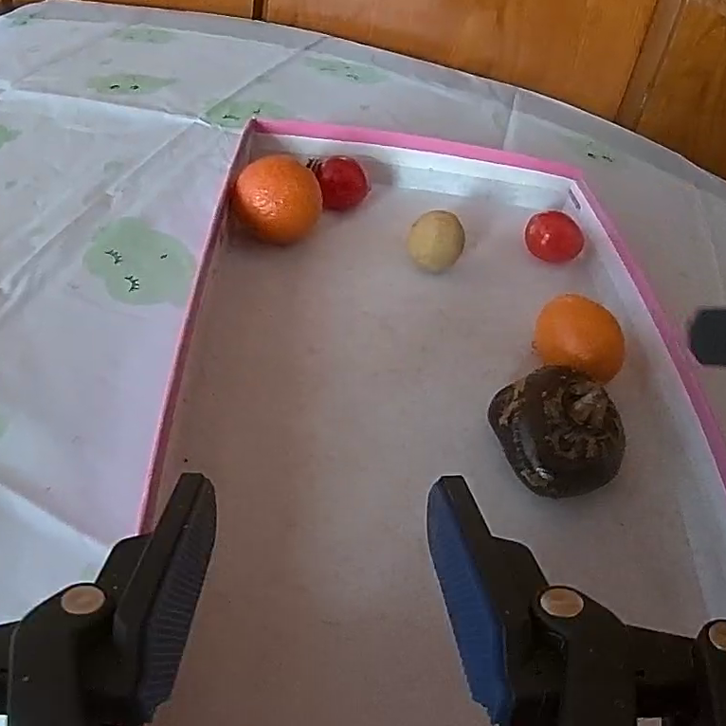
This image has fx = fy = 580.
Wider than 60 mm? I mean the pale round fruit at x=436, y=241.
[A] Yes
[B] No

[B] No

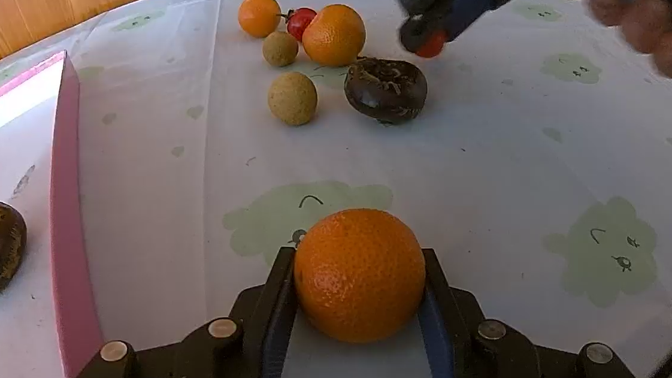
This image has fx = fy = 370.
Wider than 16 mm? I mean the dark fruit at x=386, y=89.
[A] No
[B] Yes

[B] Yes

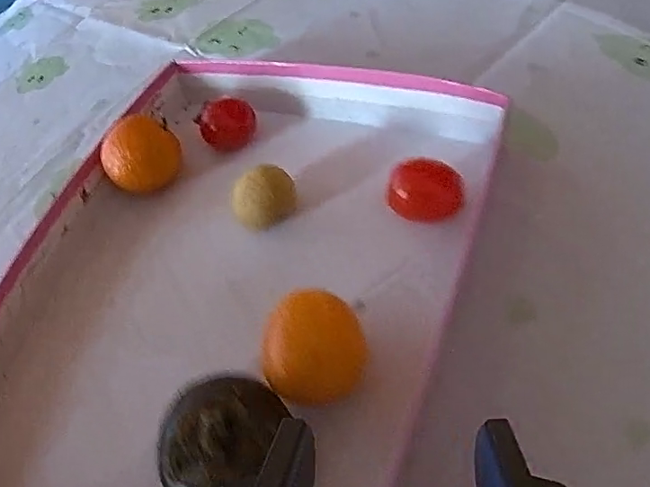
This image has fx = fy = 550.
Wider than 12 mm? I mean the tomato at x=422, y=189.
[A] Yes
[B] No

[A] Yes

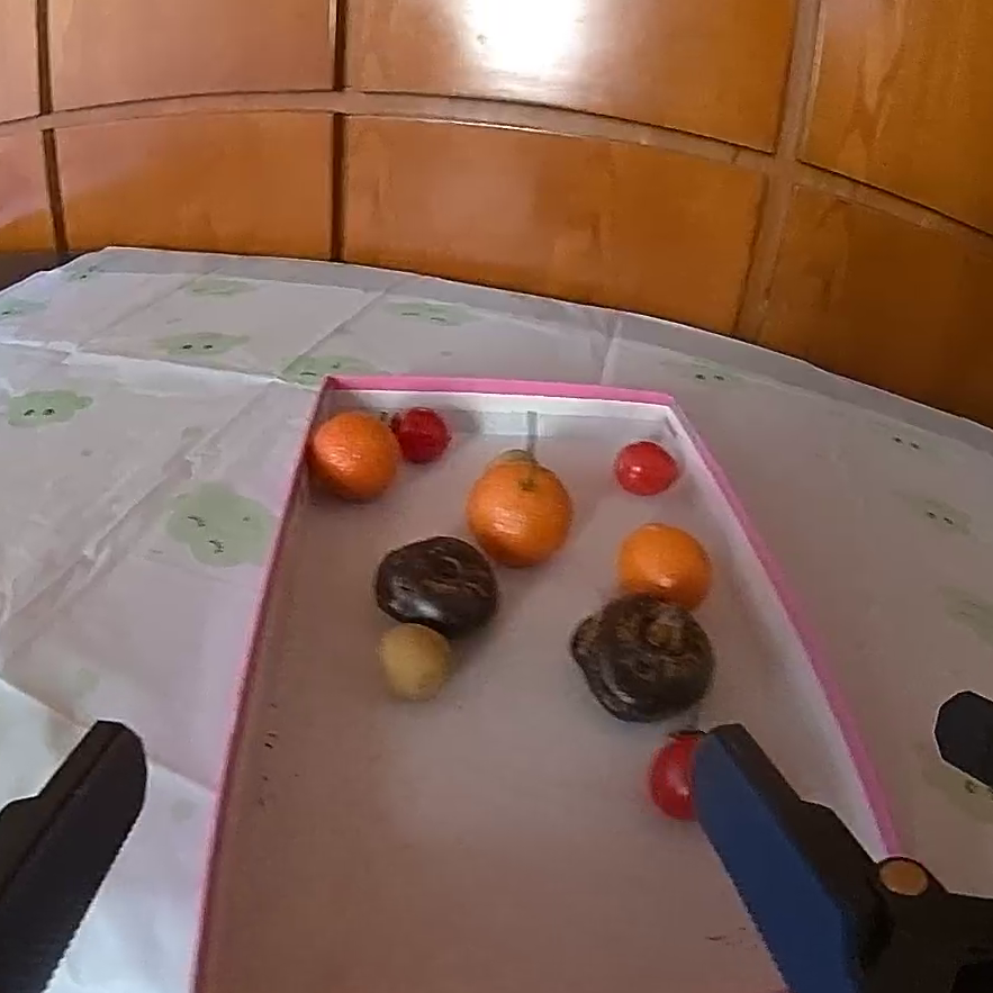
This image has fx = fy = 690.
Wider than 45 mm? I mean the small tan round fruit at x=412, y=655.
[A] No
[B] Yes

[A] No

